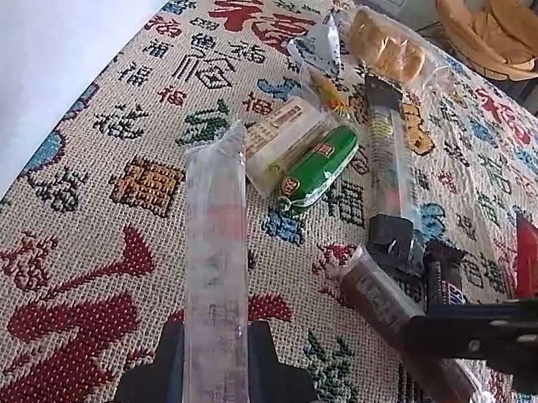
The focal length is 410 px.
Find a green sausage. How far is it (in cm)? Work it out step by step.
Position in the image: (312, 174)
Opposite edges: (302, 157), (331, 184)
Apparent size = √((331 − 302)² + (184 − 157)²) = 40 px
Physical size ≈ 2.2 cm
Distance = focal length × physical size / apparent size = 410 × 2.2 / 40 = 22.6 cm
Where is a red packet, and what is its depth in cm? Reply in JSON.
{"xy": [533, 254], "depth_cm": 24.6}
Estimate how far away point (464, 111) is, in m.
0.417
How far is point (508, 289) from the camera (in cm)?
25.0
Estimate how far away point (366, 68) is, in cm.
37.9
